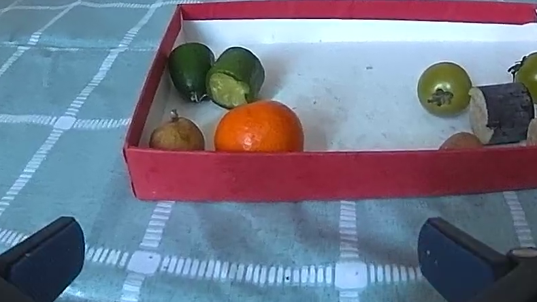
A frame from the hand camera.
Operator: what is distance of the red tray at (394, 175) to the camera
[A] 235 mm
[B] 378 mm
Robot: [A]
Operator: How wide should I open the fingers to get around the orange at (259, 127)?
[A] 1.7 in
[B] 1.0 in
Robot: [B]
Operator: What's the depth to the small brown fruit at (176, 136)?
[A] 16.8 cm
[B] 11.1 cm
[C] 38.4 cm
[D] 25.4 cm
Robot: [D]
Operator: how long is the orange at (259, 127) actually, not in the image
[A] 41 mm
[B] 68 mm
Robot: [A]
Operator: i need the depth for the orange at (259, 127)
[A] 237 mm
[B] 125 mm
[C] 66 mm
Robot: [A]
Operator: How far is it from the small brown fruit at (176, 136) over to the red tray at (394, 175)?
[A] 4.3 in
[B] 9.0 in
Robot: [A]
